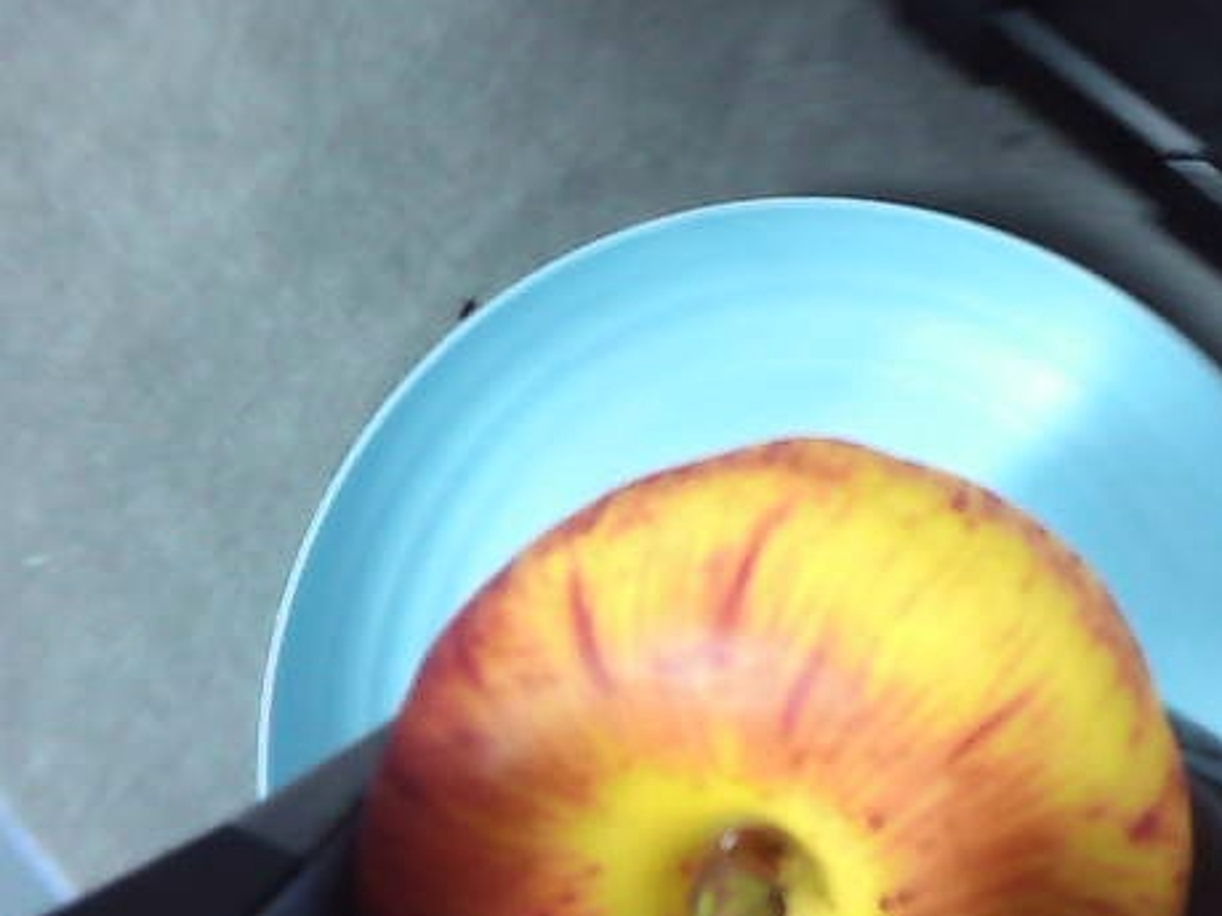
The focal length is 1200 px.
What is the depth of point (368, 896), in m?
0.094
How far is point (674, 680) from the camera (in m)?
0.083
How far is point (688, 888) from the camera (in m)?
0.085
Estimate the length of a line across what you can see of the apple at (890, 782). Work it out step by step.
Real size: about 6.2 cm
Edge pixels: (374, 782), (1183, 782)
Size in pixels = 1183 - 374 = 809 px
